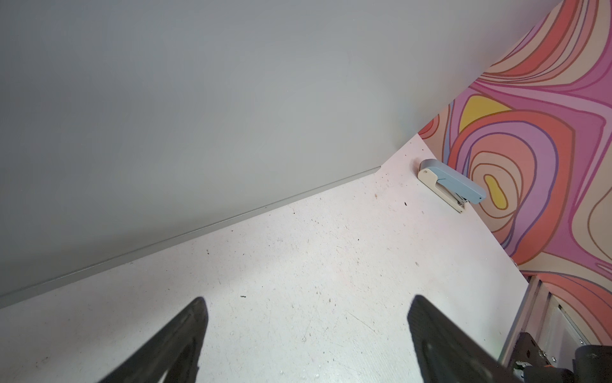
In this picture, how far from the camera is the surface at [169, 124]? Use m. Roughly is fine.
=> 0.11 m
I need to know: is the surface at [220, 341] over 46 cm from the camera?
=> Nope
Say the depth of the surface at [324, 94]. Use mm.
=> 156 mm
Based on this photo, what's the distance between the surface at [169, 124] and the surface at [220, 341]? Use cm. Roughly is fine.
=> 21 cm
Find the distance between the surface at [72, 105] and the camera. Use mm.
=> 84 mm
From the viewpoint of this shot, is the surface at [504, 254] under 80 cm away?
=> Yep
